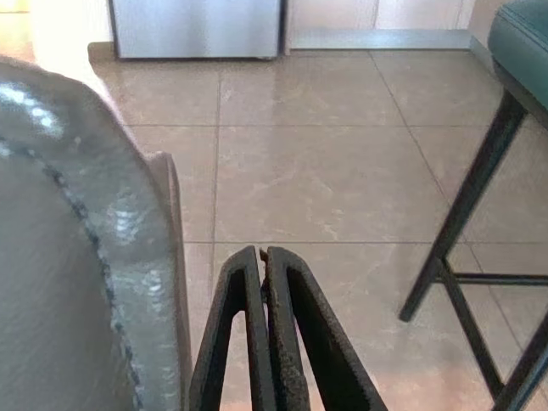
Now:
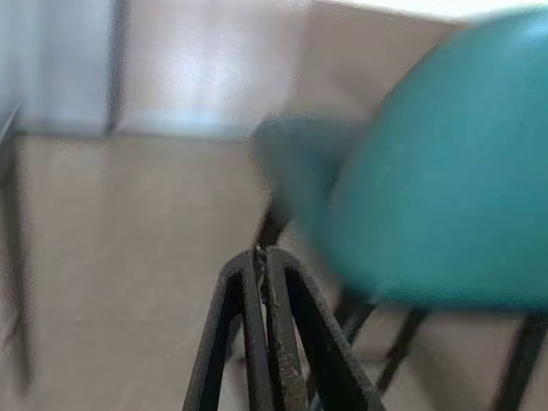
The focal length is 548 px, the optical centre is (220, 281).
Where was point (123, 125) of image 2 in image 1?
[292, 46]
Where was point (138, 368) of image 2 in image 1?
[334, 287]
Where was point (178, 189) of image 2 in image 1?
[357, 108]
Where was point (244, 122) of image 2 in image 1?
[428, 28]
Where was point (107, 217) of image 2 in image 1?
[287, 140]
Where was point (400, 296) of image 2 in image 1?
out of view
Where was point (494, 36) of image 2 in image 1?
out of view
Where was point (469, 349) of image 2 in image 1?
out of view
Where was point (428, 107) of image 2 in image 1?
out of view
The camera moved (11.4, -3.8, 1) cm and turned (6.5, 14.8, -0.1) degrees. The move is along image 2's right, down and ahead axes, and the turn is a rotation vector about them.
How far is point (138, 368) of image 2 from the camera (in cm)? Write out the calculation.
Same point in image 1: (334, 287)
Lens distortion: small
Corrected for the turn = (334, 287) rotated by (-6.5, -14.8, 0.1) degrees = (191, 349)
Parallax in x = 191 - 138 = 53 px
Pixels from centre = 191 - 220 = -29 px
Depth = (focal length * move right - pixels from centre * move ahead) / parallax = (548 * 11.4 - (-29) * 1) / 53 = (6247.2 - (-29)) / 53 = 6276.2 / 53 = 118.4 cm
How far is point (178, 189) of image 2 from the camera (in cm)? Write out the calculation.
Same point in image 1: (357, 108)
Lens distortion: small
Corrected for the turn = (357, 108) rotated by (-6.5, -14.8, 0.1) degrees = (211, 179)
Parallax in x = 211 - 178 = 33 px
Pixels from centre = 211 - 220 = -9 px
Depth = (focal length * move right - pixels from centre * move ahead) / parallax = (548 * 11.4 - (-9) * 1) / 33 = (6247.2 - (-9)) / 33 = 6256.2 / 33 = 189.6 cm
